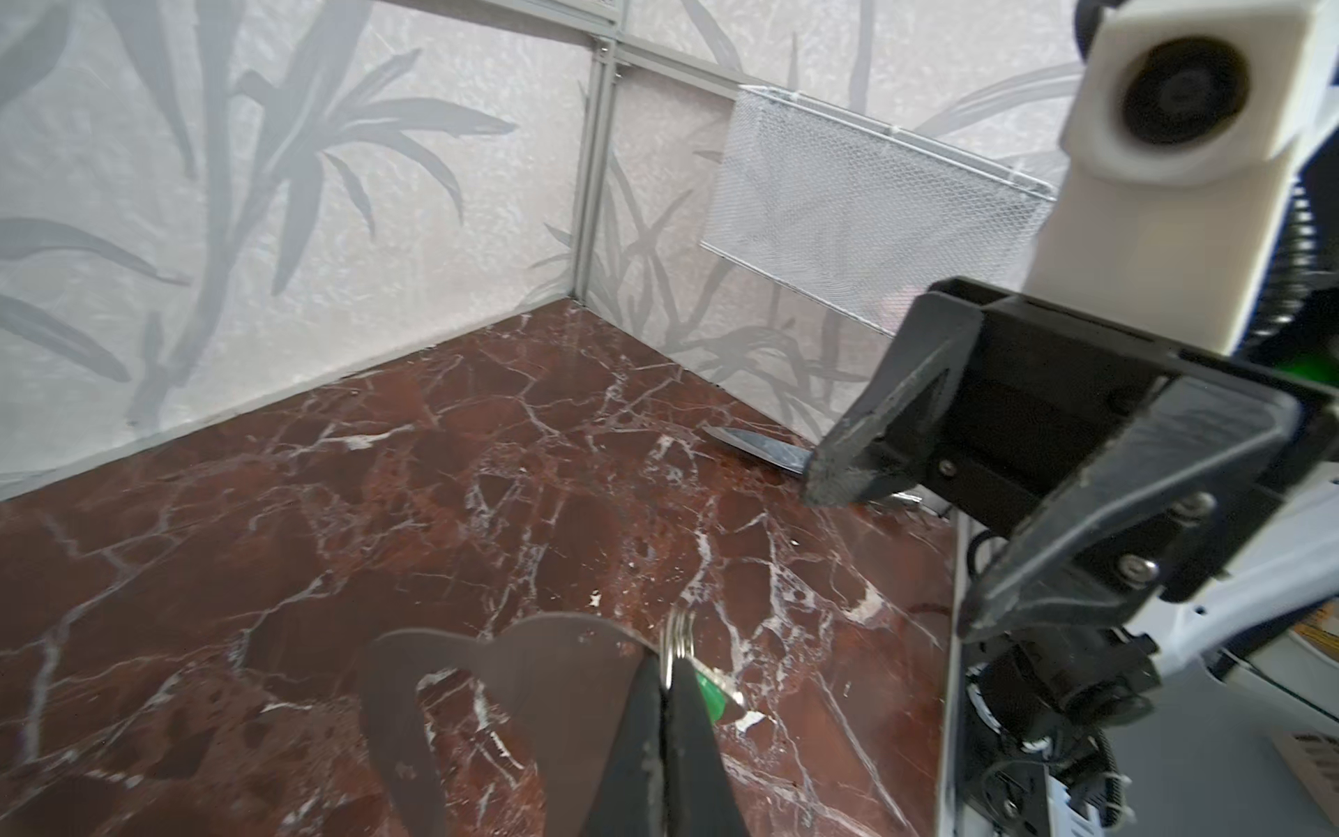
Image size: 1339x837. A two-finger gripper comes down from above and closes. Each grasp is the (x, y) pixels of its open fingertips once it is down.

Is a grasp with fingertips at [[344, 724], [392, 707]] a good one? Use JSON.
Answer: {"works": true}

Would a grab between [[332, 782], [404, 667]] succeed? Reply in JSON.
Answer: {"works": false, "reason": "blocked"}

